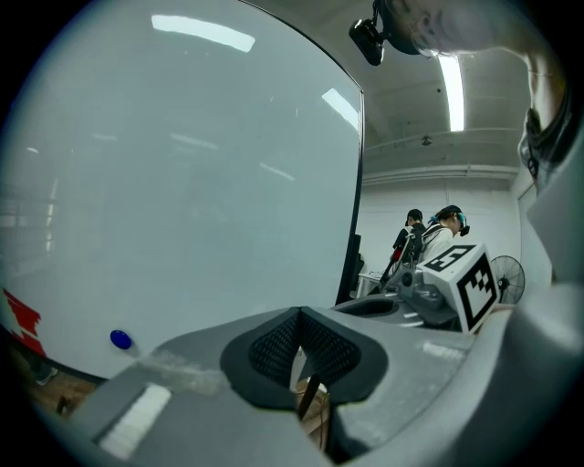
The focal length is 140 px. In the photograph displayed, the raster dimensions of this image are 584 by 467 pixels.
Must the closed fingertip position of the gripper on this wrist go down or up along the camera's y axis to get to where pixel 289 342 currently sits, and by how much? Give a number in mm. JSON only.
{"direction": "down", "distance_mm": 21}

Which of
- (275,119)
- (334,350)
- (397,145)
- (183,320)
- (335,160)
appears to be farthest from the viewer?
(397,145)

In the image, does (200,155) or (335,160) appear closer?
(200,155)

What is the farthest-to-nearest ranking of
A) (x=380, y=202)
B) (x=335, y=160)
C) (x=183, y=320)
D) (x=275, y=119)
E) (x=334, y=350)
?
(x=380, y=202) → (x=335, y=160) → (x=275, y=119) → (x=183, y=320) → (x=334, y=350)

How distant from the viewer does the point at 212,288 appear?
0.154 meters

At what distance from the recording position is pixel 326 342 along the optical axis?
68 millimetres

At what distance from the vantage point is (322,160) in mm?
256

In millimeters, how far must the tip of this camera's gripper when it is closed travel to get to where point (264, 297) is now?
116

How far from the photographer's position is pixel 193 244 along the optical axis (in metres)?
0.140

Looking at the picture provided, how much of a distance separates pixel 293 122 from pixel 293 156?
0.069m

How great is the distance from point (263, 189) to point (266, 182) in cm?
1.2

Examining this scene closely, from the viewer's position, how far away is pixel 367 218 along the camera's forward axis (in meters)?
3.019

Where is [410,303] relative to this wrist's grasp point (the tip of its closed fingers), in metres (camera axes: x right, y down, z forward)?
(0.113, 0.018, 0.001)

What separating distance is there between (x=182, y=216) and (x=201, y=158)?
73mm

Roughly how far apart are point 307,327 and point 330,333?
0.026 m

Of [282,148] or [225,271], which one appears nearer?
[225,271]

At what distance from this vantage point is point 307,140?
0.228 m

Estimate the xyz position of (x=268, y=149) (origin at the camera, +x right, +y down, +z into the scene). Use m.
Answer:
(-0.039, -0.130, 0.185)

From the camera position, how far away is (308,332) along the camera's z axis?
0.085m

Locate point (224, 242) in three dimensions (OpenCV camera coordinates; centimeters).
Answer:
(-8.8, 0.9, 16.2)

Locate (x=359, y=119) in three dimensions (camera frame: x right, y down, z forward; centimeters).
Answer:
(19.7, -35.8, 32.5)

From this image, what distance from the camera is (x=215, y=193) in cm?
15.0

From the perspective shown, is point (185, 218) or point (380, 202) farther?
point (380, 202)

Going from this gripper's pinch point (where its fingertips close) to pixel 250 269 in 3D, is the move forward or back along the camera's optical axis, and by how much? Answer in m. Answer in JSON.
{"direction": "forward", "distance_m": 0.076}

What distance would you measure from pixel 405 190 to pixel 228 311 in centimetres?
356.7

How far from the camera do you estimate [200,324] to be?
0.143m

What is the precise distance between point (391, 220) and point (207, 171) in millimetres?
3368
